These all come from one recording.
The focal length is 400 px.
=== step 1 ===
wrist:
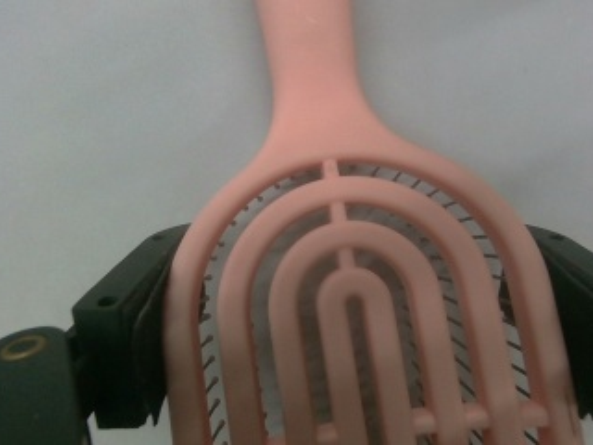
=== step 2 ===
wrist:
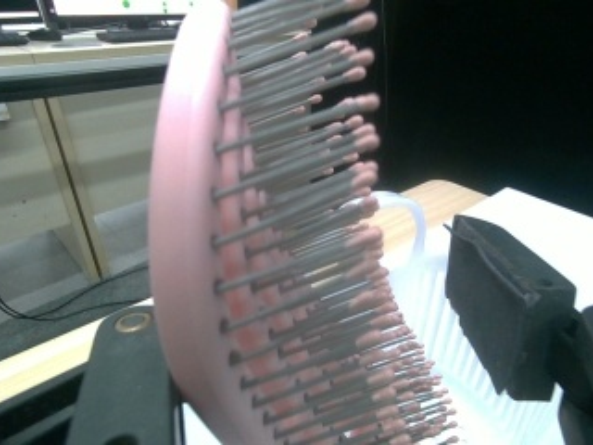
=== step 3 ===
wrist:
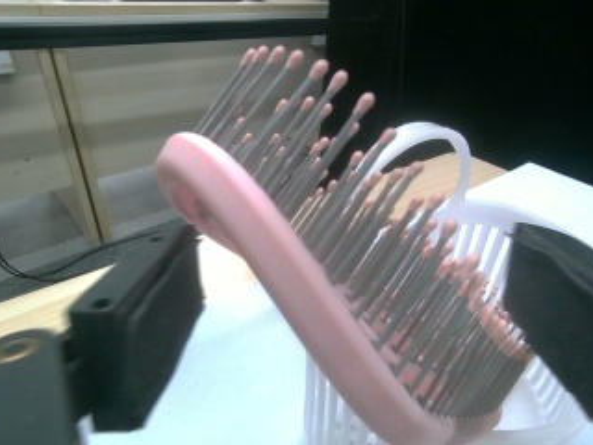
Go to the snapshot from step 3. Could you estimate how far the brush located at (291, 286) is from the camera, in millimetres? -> Roughly 74 millimeters.
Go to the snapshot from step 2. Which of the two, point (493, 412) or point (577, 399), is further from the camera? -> Point (493, 412).
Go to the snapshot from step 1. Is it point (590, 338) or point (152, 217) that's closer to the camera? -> Point (590, 338).
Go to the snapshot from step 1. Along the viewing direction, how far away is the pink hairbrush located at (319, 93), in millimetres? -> Roughly 83 millimeters.
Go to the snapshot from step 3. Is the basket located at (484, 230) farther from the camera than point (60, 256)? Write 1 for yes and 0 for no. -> 0
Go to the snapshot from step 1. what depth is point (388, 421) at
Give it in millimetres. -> Roughly 66 millimeters.
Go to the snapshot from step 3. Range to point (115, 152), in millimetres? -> Roughly 1290 millimeters.
